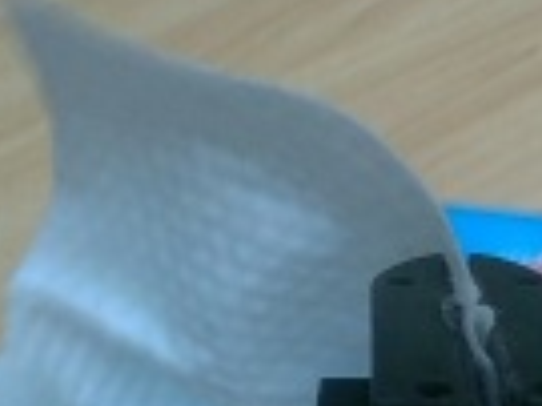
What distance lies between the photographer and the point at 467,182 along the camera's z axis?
0.29 m

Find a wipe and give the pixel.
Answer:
(206, 251)

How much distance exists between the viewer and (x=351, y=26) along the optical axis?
36.6cm

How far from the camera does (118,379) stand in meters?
0.17

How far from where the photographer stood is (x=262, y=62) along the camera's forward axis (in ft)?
1.18

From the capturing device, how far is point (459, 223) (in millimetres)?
200

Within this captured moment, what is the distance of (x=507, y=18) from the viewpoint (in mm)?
353

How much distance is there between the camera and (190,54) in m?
0.37

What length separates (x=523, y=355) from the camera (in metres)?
0.08
